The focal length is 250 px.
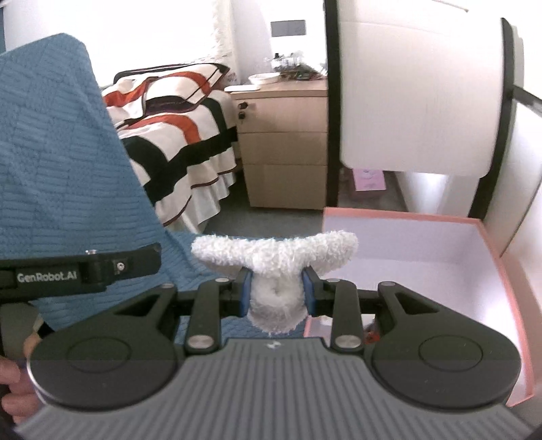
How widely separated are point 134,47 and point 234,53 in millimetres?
607

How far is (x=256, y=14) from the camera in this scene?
964 millimetres

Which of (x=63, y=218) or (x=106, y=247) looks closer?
(x=63, y=218)

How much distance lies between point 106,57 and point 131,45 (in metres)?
0.235

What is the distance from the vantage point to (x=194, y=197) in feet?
2.679

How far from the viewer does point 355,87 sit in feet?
1.035

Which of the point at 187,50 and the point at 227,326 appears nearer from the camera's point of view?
the point at 227,326

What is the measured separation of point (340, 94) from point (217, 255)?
0.297 meters

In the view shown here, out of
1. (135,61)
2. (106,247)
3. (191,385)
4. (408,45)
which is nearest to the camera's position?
(191,385)

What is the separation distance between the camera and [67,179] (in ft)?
1.027

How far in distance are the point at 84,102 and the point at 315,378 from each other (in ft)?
1.673

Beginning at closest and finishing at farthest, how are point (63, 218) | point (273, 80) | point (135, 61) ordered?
point (63, 218) → point (273, 80) → point (135, 61)

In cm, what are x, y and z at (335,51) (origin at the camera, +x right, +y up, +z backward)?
(8.1, 22.1, -28.9)

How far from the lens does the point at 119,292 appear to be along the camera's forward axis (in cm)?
40.2

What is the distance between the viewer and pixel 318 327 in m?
0.316

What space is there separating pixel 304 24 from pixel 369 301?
130.4 centimetres

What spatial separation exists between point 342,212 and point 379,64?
0.795 ft

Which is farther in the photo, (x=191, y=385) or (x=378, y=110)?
(x=378, y=110)

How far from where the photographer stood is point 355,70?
0.989ft

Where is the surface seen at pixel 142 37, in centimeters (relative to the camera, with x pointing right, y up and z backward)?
(-73.7, 95.0, -97.7)

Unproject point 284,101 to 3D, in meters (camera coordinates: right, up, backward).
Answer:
(0.029, 0.399, -0.853)

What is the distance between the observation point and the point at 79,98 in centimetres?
31.1

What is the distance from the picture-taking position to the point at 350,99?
0.326 meters
